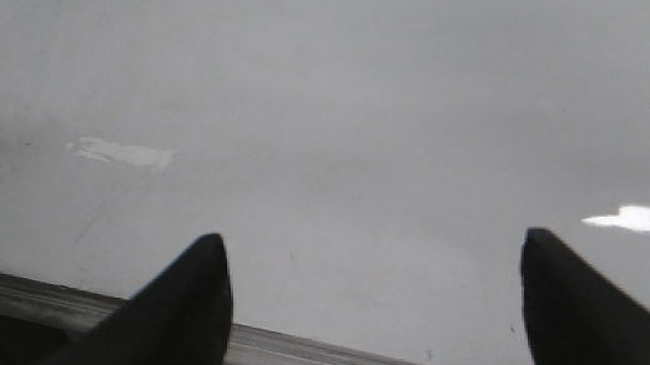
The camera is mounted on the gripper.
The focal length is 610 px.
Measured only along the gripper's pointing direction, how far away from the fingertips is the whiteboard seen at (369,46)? 17.3 centimeters.
